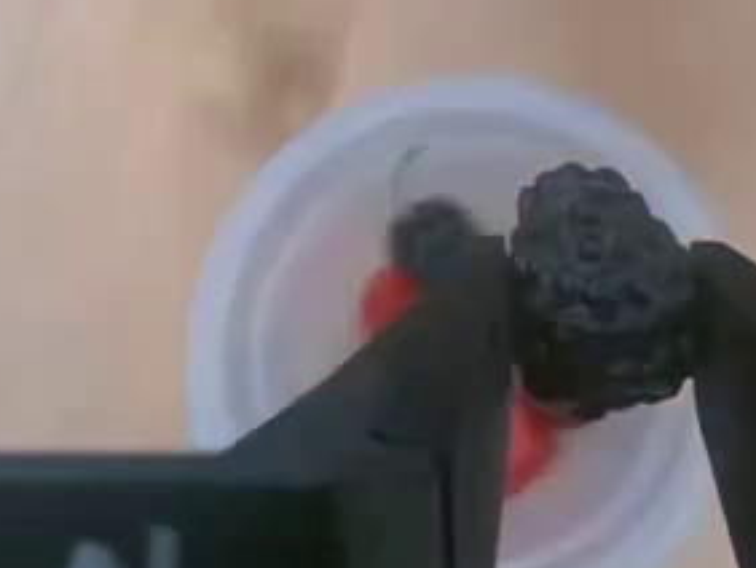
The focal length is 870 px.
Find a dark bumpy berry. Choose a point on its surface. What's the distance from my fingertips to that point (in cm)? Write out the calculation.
Where the fingertips would meet: pixel (595, 307), depth ≈ 10.9 cm
Dark bumpy berry: pixel (601, 293), depth ≈ 9.4 cm
Ahead = object depth - fingertip depth = 9.4 - 10.9 = -1.5 cm
Right of the fingertips ≈ -0.1 cm
Down from the fingertips ≈ -0.4 cm
Straight-line distance = √(ahead² + right² + down²) = √((-1.5)² + (-0.1)² + (-0.4)²) = 1.6 cm
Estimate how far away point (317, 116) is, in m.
0.26
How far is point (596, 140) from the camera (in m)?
0.18
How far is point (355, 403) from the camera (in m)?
0.07
